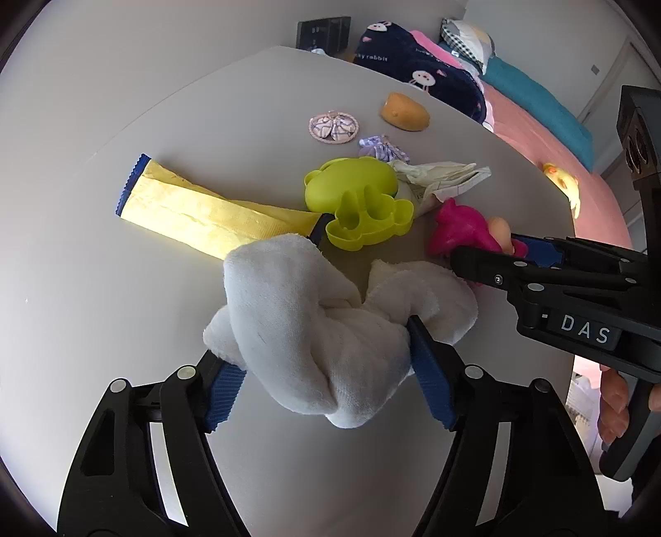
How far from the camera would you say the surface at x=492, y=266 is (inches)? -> approx. 4.1in
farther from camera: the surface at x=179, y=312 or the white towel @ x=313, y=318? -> the surface at x=179, y=312
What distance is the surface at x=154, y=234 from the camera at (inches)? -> approx. 5.2in
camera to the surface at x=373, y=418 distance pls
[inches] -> approx. 4.3in
